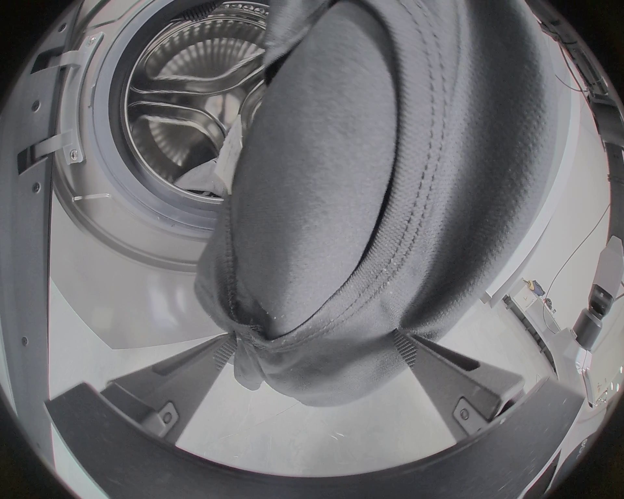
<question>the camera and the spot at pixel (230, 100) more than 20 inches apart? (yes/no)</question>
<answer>no</answer>
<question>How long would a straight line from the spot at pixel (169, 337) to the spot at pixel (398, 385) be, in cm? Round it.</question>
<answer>Close to 63 centimetres.</answer>
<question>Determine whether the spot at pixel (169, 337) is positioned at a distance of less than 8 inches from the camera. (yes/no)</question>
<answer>no</answer>
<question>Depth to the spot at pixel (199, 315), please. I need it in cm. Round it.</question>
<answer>The depth is 28 centimetres.</answer>
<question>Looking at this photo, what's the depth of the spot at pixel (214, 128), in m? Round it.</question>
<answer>I'd say 0.32 metres.</answer>
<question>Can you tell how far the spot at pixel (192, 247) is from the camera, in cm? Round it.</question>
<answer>It's about 20 centimetres away.</answer>
